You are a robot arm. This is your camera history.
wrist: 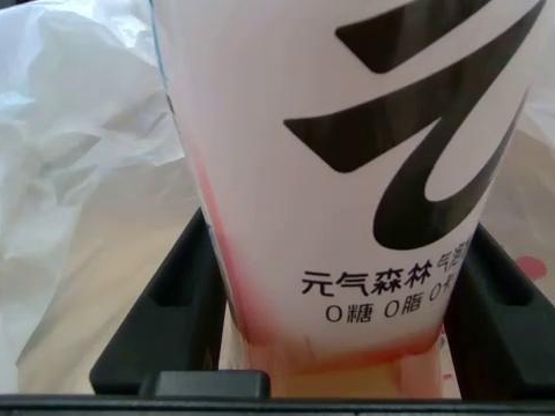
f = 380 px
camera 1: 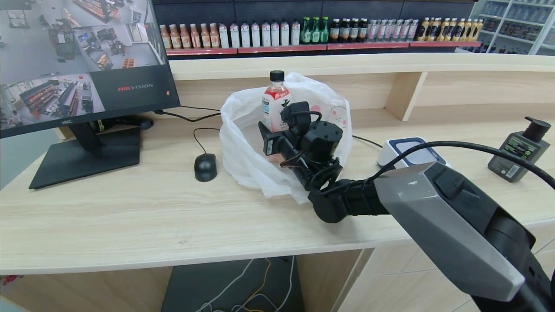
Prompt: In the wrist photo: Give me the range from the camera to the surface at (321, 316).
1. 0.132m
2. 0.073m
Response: 2. 0.073m

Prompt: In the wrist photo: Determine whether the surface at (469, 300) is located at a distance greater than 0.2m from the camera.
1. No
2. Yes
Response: 1. No

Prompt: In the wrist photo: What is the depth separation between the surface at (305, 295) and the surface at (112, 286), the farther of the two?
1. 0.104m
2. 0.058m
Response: 1. 0.104m

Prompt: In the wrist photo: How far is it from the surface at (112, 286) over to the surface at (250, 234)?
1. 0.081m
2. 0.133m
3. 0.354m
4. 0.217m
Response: 2. 0.133m

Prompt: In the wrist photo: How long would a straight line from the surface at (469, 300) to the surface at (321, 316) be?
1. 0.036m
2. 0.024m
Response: 1. 0.036m

